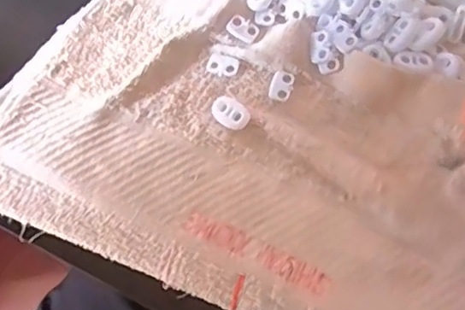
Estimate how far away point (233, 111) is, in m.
0.31
